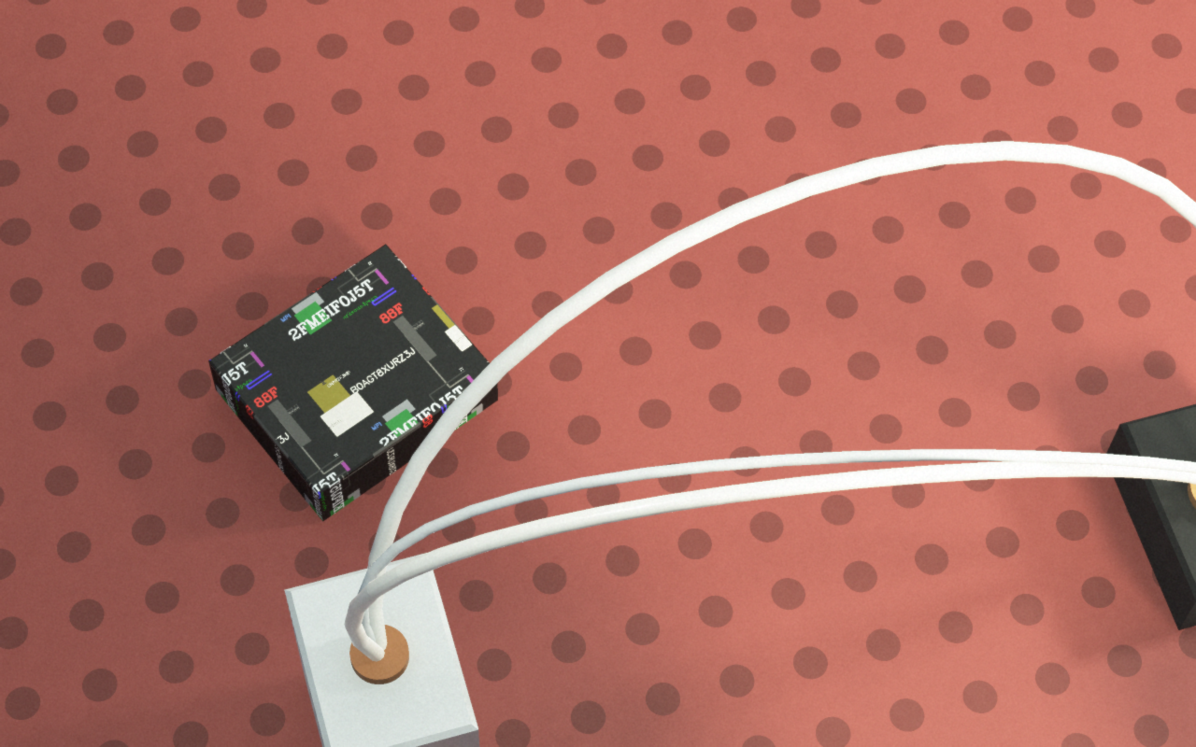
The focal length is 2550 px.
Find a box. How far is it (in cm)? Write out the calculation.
Pixel: (349, 380)
Opposite edges: (263, 447), (438, 305)
Span in pixels = sqrt((438 - 263)^2 + (447 - 305)^2) = 225 px
Actual span: about 9.1 cm
Distance from the camera = focal length * actual span / span in pixels = 2550 * 9.1 / 225 = 103.1 cm
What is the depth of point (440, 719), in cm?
87.7
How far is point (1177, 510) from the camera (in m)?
0.987
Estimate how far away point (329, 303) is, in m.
1.029
